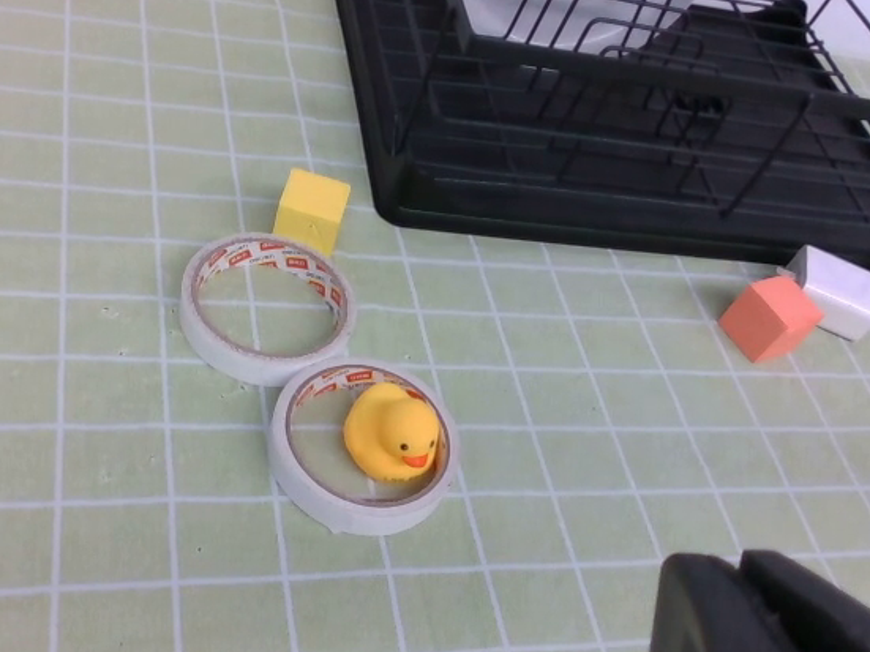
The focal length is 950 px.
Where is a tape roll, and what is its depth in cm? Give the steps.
Position in the image: (327, 504)
Endpoints: (269, 447), (458, 447)
Span in pixels = 458 - 269 = 189 px
Actual span ≈ 9.5 cm
Depth = focal length * actual span / span in pixels = 950 * 9.5 / 189 = 47.8 cm
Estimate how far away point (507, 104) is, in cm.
67.3
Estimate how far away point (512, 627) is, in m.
0.44
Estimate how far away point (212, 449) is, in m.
0.46
